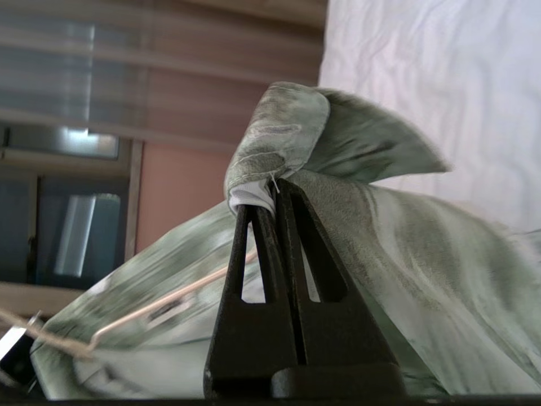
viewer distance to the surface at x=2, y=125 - 145.5 cm
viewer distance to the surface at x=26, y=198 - 155.7 cm
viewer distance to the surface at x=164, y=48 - 146.7 cm
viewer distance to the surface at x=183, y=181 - 161.5 cm
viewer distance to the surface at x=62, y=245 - 163.5 cm
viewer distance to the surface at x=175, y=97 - 151.3 cm
